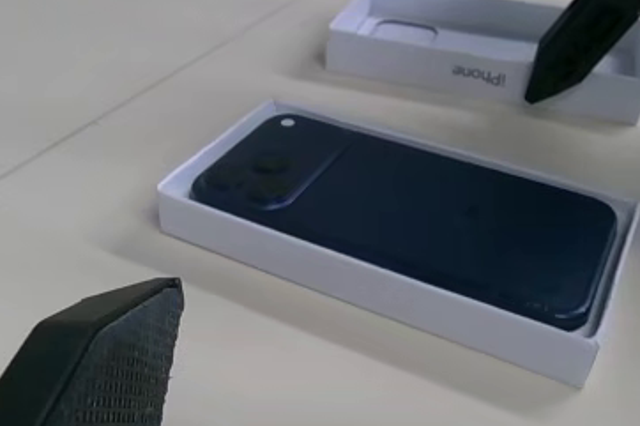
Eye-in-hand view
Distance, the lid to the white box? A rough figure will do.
Roughly 19 cm
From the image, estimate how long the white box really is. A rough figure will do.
Roughly 17 cm
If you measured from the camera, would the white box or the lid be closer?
The white box
